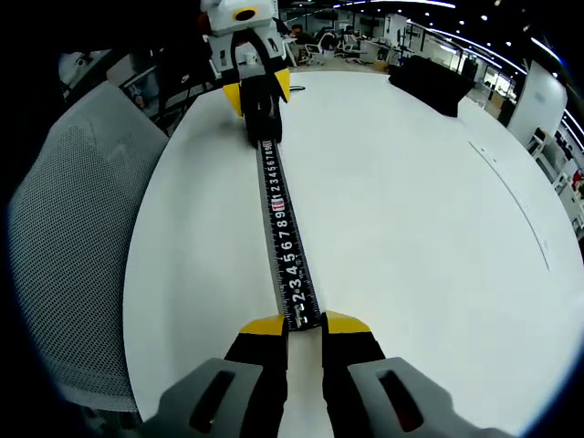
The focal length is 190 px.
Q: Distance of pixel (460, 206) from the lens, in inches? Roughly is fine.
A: Depth: 7 inches.
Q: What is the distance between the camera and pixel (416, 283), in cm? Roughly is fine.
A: It's 13 centimetres away.
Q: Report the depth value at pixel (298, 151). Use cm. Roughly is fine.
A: Around 22 centimetres.
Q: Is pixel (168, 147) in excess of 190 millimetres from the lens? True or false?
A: True
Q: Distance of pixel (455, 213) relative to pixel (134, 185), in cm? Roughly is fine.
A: 44 centimetres or so.
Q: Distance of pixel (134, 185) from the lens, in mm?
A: Around 215 millimetres.
